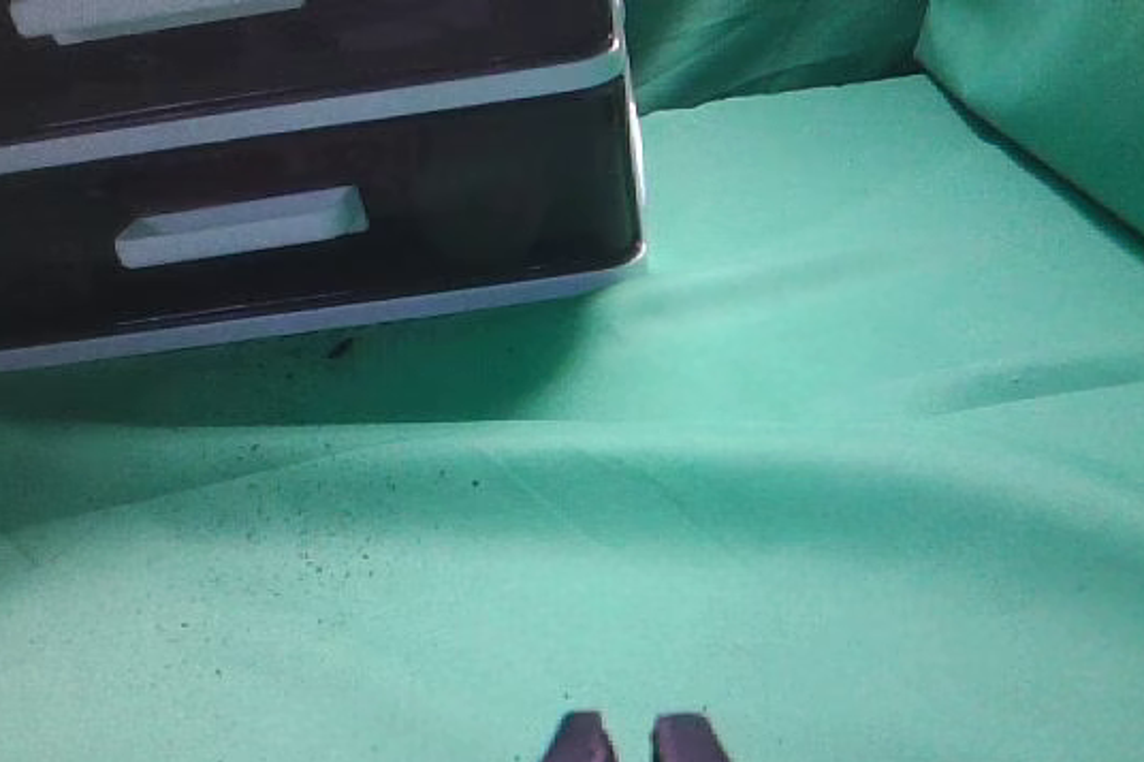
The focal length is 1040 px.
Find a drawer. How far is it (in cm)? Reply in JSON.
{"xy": [139, 250], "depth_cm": 38.7}
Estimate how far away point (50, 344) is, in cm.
41.8
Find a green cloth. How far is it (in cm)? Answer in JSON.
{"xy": [916, 485], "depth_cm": 30.0}
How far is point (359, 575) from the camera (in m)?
0.30
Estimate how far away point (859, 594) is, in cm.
27.3
